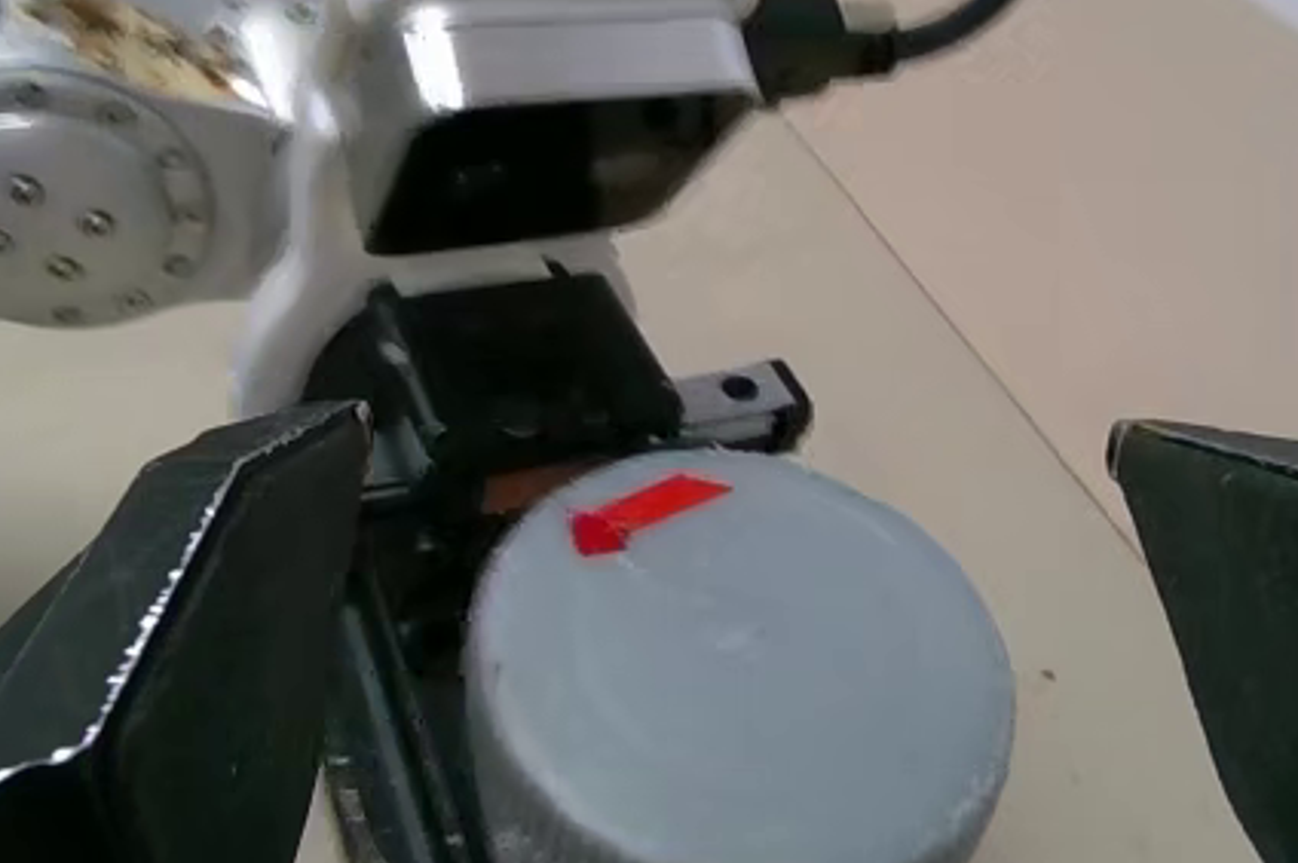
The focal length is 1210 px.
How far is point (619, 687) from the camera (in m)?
0.099
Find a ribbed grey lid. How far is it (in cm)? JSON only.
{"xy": [736, 680], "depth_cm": 10.1}
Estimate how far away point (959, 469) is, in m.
0.384
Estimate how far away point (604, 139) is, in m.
0.136
